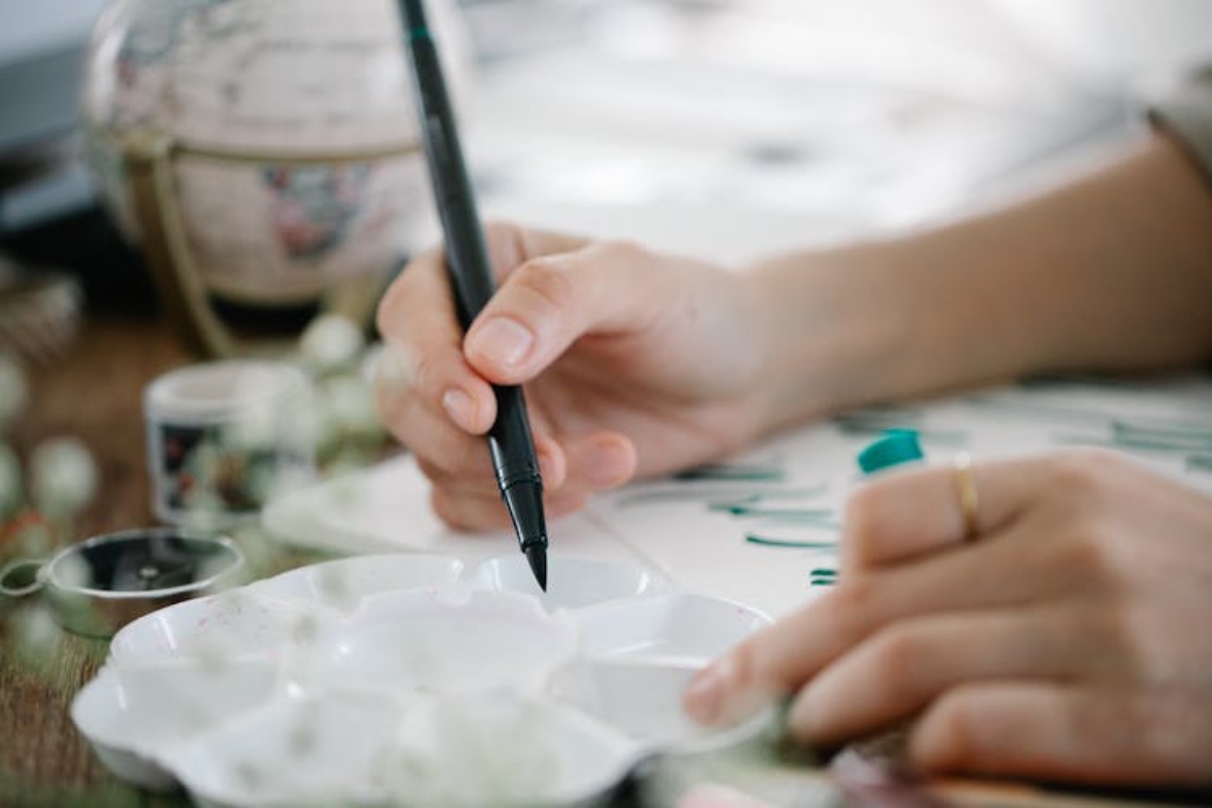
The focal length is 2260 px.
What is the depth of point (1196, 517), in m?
0.50
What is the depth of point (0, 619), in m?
0.58
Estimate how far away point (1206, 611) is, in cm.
48.5
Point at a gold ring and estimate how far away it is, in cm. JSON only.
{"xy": [967, 495], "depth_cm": 49.8}
